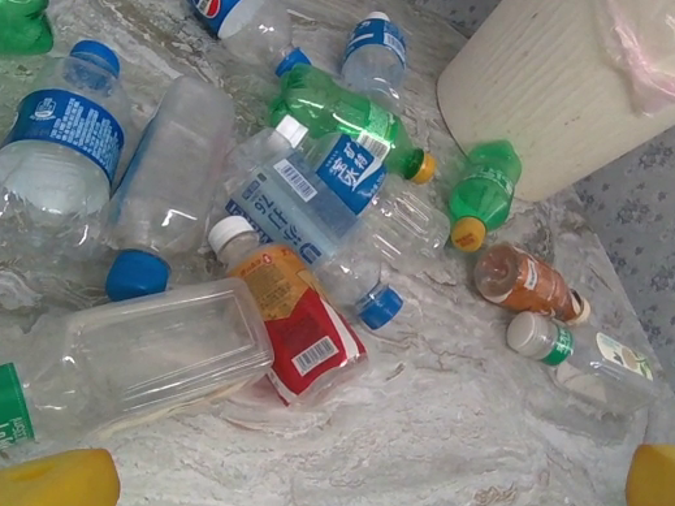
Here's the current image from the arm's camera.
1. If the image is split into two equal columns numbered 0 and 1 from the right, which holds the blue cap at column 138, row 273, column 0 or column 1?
Column 1
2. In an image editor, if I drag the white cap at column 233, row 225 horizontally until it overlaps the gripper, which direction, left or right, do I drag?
Right
